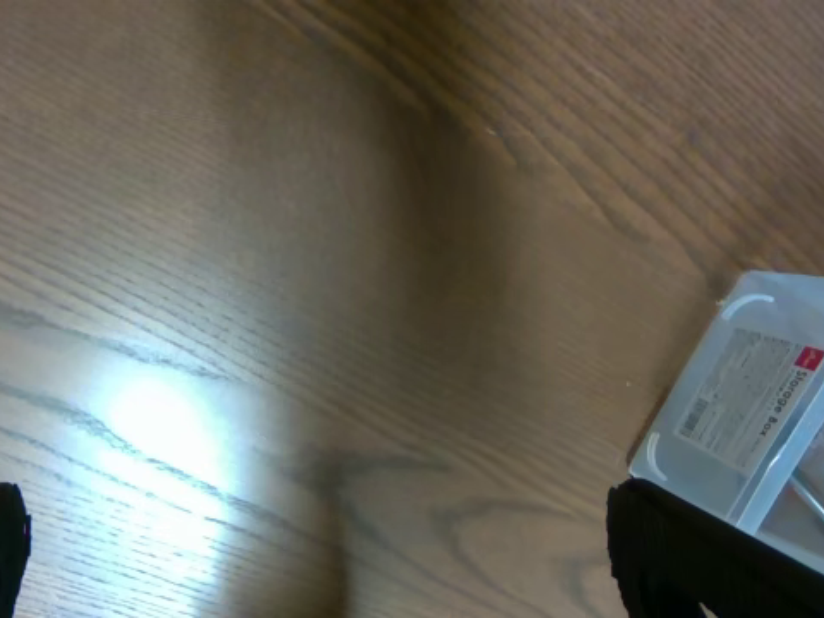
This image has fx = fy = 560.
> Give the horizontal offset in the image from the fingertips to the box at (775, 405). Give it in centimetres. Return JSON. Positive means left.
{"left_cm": -24.2}
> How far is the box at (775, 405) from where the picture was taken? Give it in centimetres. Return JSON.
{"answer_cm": 30.7}
